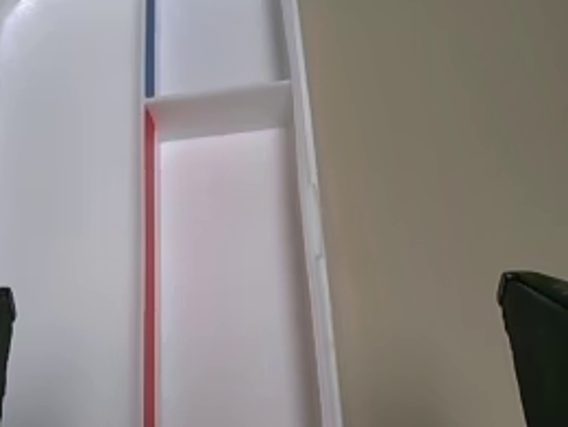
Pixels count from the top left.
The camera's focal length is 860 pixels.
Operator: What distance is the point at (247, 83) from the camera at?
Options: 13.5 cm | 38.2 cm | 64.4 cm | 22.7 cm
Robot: 22.7 cm
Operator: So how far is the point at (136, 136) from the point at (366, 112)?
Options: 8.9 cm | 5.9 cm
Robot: 5.9 cm
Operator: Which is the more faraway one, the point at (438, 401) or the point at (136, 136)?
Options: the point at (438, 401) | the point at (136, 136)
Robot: the point at (136, 136)
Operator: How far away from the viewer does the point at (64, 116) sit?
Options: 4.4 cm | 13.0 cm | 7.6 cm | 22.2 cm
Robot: 22.2 cm
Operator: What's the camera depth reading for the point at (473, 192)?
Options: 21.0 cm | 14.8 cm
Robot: 21.0 cm
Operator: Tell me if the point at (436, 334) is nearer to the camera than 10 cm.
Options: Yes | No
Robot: No
